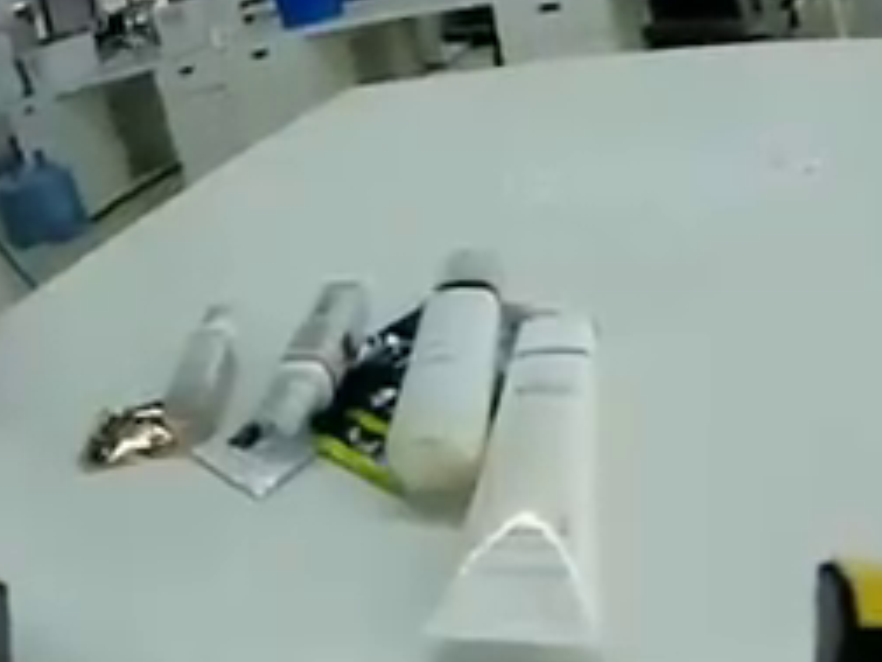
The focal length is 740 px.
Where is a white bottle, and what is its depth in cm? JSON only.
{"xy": [435, 439], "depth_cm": 29.8}
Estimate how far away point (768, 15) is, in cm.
321.5
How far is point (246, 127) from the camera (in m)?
3.022
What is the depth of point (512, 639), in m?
0.228
